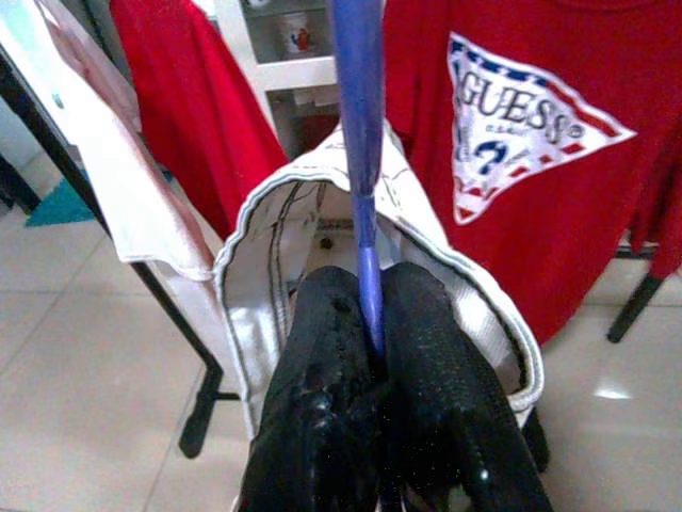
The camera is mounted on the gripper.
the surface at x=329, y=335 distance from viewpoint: 67 mm
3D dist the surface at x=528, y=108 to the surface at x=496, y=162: 72 mm
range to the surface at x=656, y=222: 493 mm
